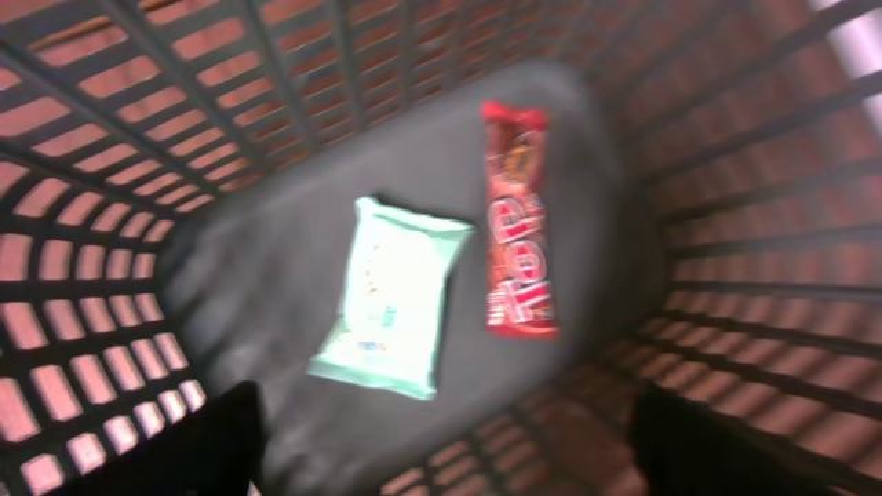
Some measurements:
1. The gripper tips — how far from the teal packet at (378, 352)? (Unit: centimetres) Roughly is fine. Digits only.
24
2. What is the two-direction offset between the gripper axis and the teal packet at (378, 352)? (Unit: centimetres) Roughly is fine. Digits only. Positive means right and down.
[-5, 14]
